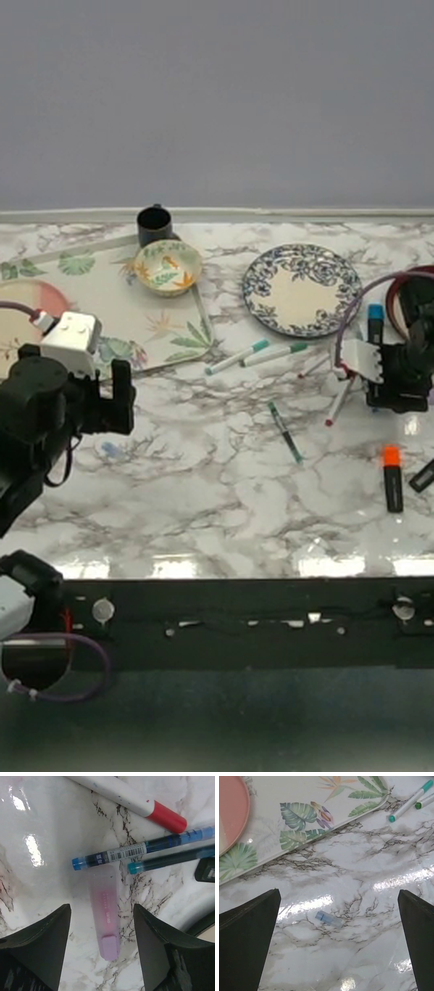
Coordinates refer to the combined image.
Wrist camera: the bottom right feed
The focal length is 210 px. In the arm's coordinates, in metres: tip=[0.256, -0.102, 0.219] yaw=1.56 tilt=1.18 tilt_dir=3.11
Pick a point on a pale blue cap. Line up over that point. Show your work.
Pale blue cap: at (328, 919)
Spot straight below the gripper: (336, 916)
Gap right in the image: about -0.014 m
Gap up in the image: about -0.005 m
Image right, in the arm's axes = (cos(yaw), sin(yaw)) = (cos(1.56), sin(1.56)) = (0.011, 1.000)
Image up, in the arm's axes = (-sin(yaw), cos(yaw)) = (-1.000, 0.011)
Move = gap right * image right + gap up * image up = -0.014 * (0.011, 1.000) + (-0.005) * (-1.000, 0.011) = (0.005, -0.014) m
Goal = tip + move = (0.256, -0.102) + (0.005, -0.014) = (0.261, -0.116) m
Distance to move = sqrt(0.005^2 + (-0.014)^2) = 0.015 m
Lined up before moving (within 0.02 m)? 0.015 < 0.02, so yes
